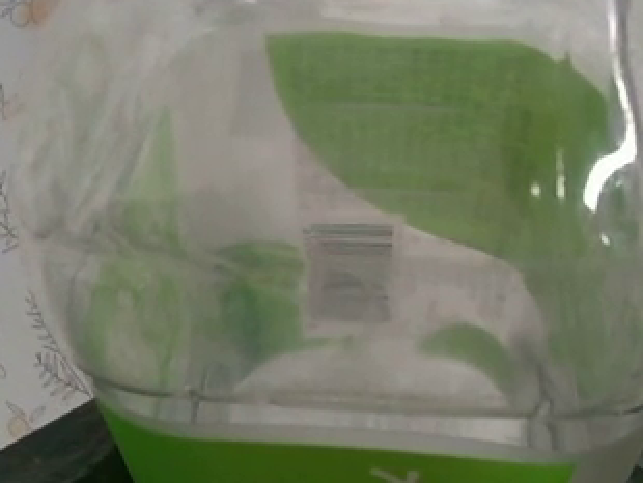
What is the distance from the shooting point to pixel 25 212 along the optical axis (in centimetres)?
33.9

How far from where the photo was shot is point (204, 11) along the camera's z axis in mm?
315

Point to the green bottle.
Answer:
(364, 154)

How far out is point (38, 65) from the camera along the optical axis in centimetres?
33.1

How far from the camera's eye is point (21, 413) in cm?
35.1

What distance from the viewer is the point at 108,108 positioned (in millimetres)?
327

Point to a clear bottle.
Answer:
(364,216)

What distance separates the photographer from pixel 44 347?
0.34m
